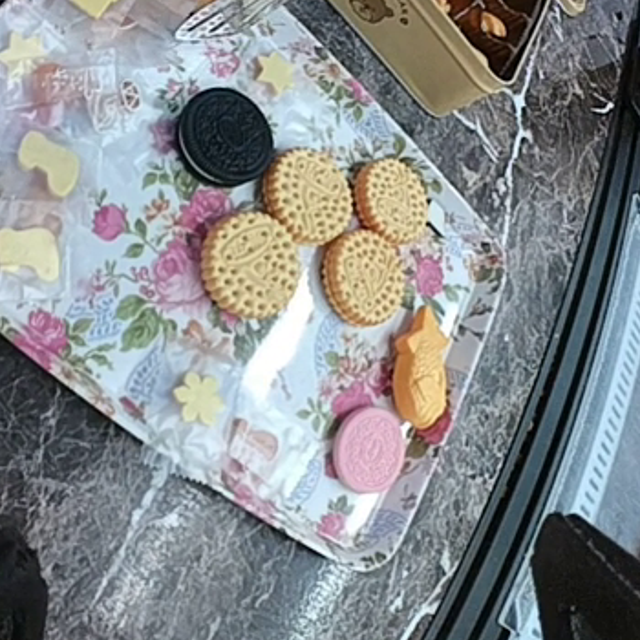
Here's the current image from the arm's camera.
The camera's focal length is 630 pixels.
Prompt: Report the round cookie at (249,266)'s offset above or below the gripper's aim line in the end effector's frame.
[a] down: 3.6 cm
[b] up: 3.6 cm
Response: a

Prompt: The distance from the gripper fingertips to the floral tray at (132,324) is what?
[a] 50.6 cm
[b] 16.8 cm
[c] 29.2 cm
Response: b

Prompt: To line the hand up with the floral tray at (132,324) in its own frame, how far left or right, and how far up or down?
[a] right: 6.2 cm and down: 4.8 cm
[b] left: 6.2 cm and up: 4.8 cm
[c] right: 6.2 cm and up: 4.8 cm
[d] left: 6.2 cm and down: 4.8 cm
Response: d

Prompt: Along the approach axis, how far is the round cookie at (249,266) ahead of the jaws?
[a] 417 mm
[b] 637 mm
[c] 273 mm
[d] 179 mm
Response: d

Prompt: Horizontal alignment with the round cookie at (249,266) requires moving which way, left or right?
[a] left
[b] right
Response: a

